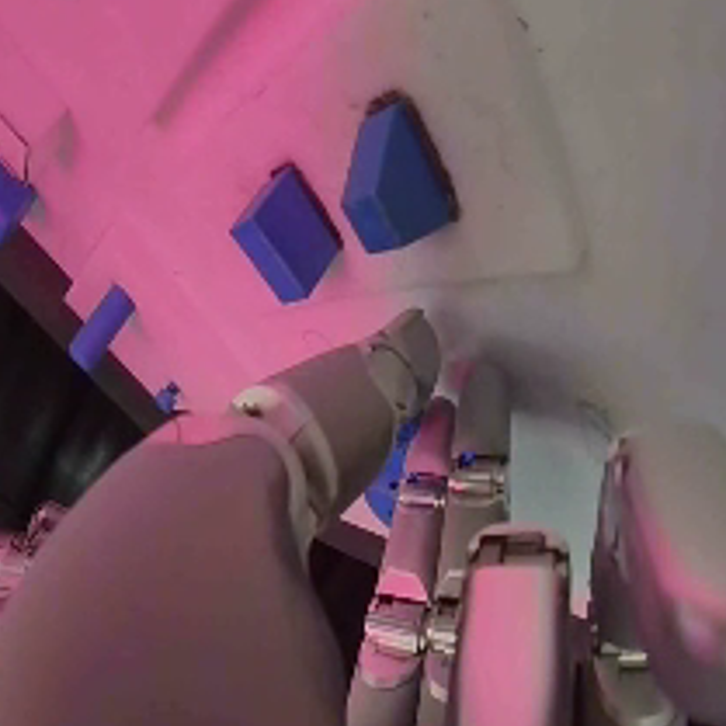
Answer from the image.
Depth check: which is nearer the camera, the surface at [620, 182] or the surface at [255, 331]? surface at [620, 182]
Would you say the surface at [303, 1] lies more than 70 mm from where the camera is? yes
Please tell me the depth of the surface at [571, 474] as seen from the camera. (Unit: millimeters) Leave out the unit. 137
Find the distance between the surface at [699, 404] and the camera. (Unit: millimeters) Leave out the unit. 93
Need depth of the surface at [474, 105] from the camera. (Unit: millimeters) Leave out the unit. 79
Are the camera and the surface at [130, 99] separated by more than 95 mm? yes
